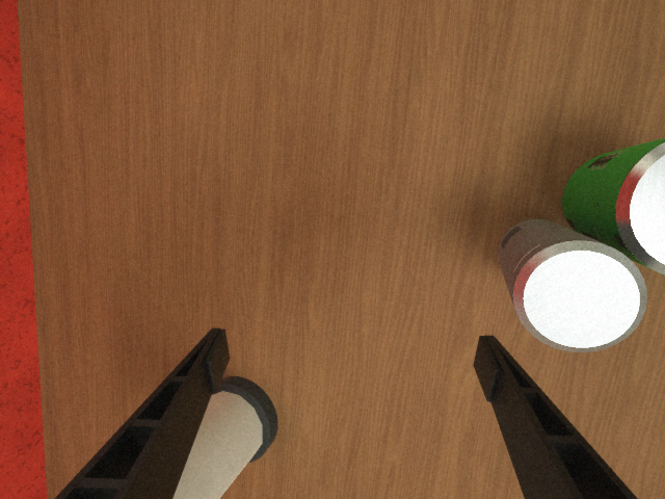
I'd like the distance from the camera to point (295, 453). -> ~15.8 inches
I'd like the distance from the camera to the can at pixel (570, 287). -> ~6.7 inches
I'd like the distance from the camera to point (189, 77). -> ~14.9 inches
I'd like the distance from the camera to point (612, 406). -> ~11.5 inches
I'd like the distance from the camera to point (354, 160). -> ~13.1 inches
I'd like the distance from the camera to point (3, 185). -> ~18.0 inches
